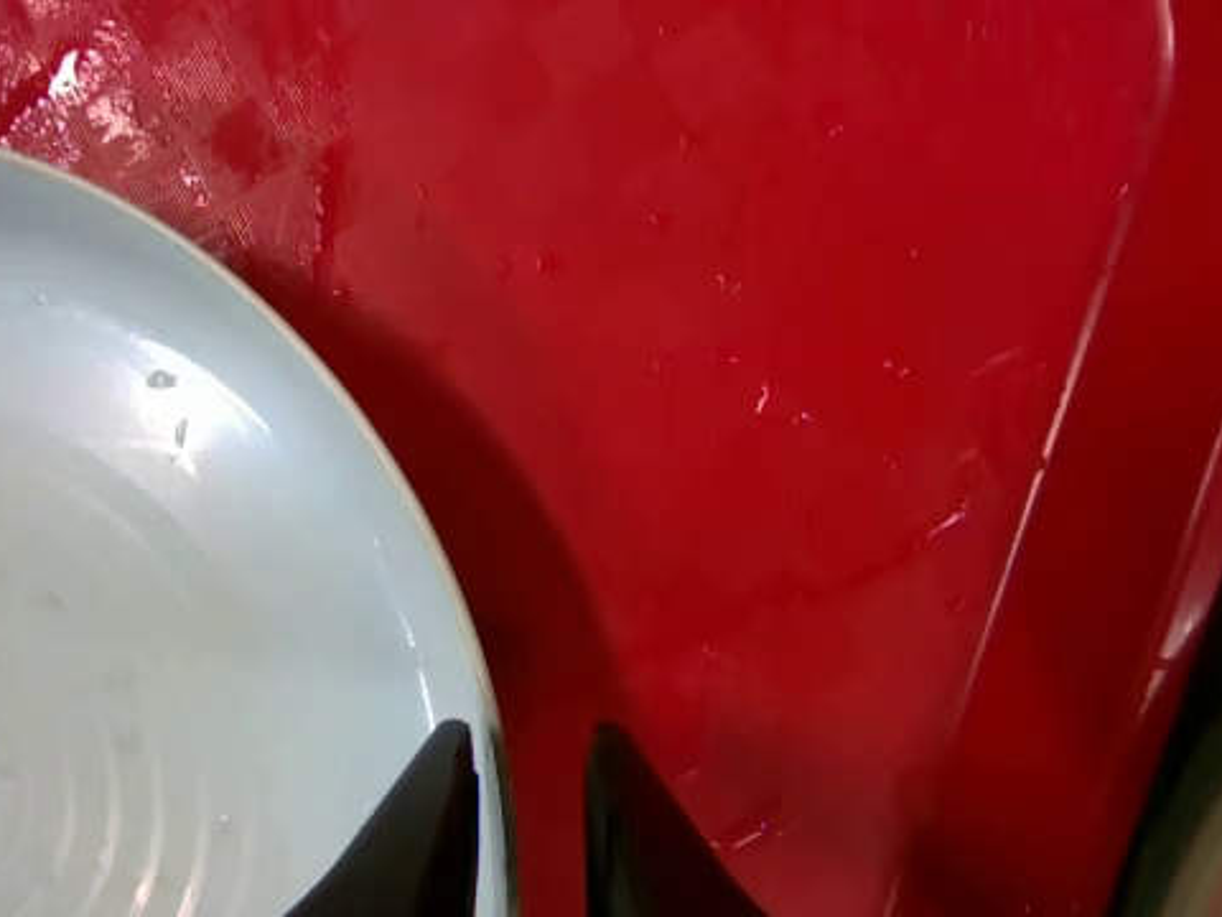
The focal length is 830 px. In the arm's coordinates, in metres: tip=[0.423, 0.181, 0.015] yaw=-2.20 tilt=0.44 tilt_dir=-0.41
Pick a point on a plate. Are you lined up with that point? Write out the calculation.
Plate: at (105, 653)
Going straight down, the gripper lands at: (544, 704)
Gap right in the picture ~ -0.066 m
Gap up in the picture ~ 0.005 m
Picture right, in the arm's axes = (cos(yaw), sin(yaw)) = (cos(-2.20), sin(-2.20)) = (-0.589, -0.808)
Picture up, in the arm's axes = (-sin(yaw), cos(yaw)) = (0.808, -0.589)
Move = gap right * picture right + gap up * picture up = -0.066 * (-0.589, -0.808) + 0.005 * (0.808, -0.589) = (0.043, 0.050) m
New position = tip + move = (0.423, 0.181) + (0.043, 0.050) = (0.466, 0.231) m
Distance to move = sqrt(0.043**2 + 0.050**2) = 0.066 m
Lined up (within 0.02 m)? 0.066 >= 0.02, so no
